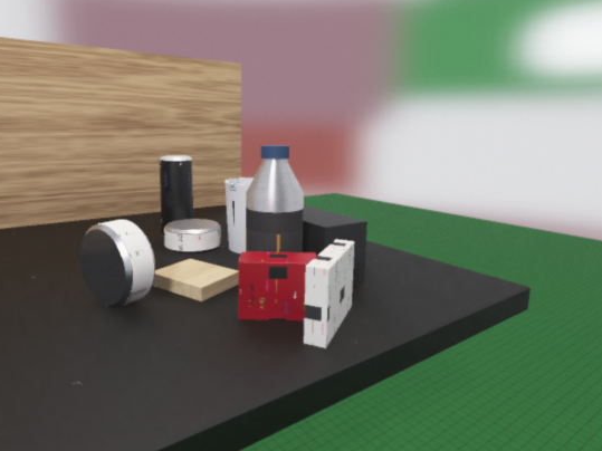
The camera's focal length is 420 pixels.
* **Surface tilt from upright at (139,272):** 1 deg
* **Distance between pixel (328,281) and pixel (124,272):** 0.191 metres
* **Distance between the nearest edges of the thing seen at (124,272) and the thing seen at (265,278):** 0.085 metres
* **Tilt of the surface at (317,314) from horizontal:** 90 deg
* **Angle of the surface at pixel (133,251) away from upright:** 28 deg
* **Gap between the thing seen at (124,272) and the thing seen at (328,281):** 0.158 metres
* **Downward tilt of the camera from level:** 13 deg
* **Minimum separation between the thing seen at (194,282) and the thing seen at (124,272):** 0.033 metres
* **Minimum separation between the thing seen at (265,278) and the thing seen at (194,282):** 0.038 metres
